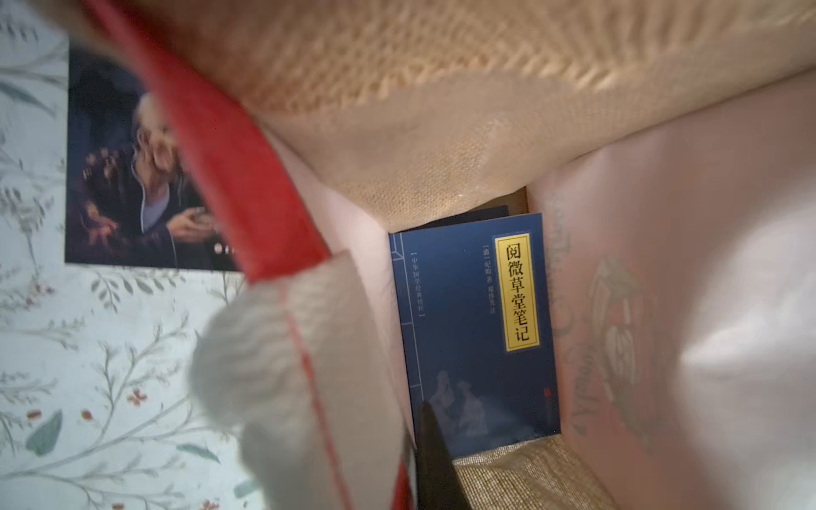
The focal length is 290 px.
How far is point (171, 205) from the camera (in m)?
0.204
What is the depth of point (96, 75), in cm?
19.2
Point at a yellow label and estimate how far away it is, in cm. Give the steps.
Location: (514, 257)
Edges: (511, 236), (522, 348)
Apparent size = √((522 - 511)² + (348 - 236)²) = 113 px
Actual size ≈ 7.0 cm
Depth = focal length · actual size / apparent size = 290 · 7.0 / 113 = 18.0 cm
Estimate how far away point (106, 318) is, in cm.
21.1
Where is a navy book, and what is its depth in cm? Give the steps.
Location: (468, 270)
Edges: (464, 223), (494, 448)
Apparent size = √((494 - 464)² + (448 - 223)²) = 227 px
Actual size ≈ 14.4 cm
Depth = focal length · actual size / apparent size = 290 · 14.4 / 227 = 18.4 cm
